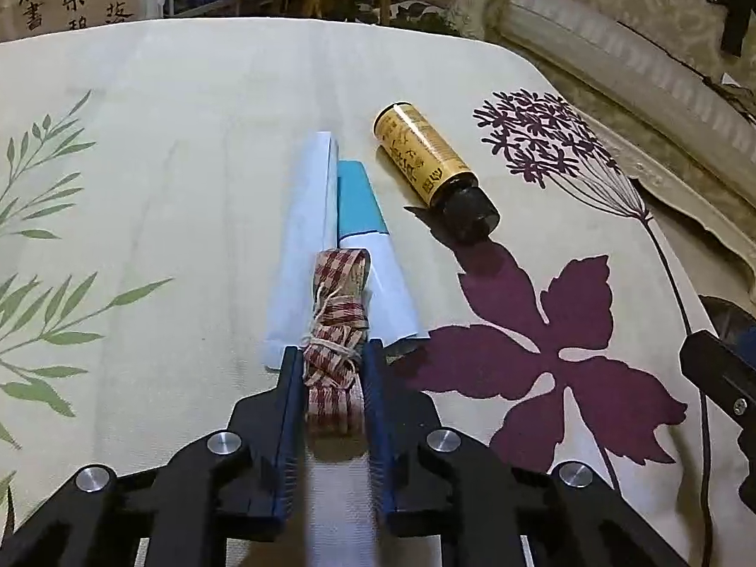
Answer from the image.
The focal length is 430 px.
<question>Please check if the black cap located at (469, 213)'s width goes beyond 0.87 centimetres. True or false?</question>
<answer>True</answer>
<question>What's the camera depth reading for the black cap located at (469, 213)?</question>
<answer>Looks like 16 centimetres.</answer>
